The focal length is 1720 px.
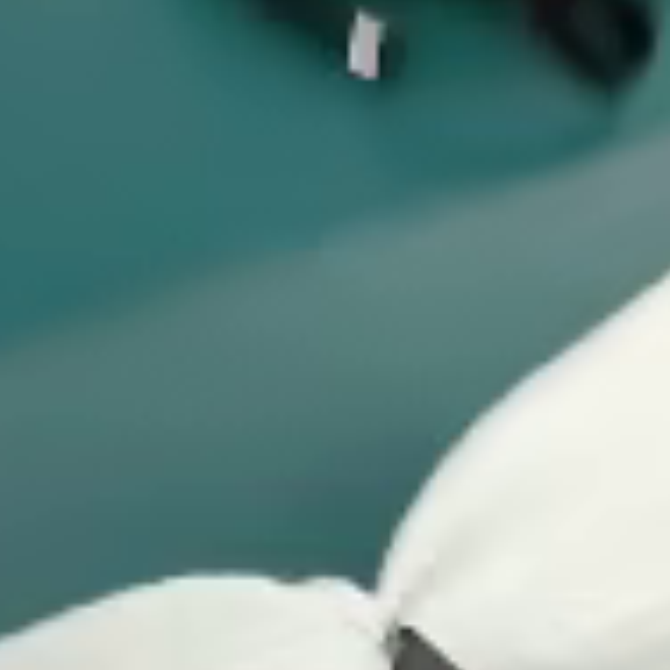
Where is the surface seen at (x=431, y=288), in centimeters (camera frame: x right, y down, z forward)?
(5.3, -2.5, 93.4)

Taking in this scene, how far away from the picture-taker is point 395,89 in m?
1.028

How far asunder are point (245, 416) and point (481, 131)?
275 millimetres

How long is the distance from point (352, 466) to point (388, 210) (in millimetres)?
181

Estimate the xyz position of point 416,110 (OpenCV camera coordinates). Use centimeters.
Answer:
(4.9, -13.3, 102.1)

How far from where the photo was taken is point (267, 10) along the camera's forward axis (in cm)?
104.1

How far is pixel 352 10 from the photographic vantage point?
1.046 meters

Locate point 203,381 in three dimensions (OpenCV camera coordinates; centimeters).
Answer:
(-6.5, 2.3, 85.4)

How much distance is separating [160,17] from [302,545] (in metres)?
0.359

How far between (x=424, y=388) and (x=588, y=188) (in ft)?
0.666

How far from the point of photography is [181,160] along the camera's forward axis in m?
0.944

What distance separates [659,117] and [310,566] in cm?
43.1

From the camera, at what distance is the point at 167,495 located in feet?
2.644

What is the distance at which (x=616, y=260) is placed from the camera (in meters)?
0.989

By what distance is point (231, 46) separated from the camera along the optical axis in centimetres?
101.1

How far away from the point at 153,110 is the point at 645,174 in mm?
303

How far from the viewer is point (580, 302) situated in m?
0.959

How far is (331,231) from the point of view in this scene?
94.1cm
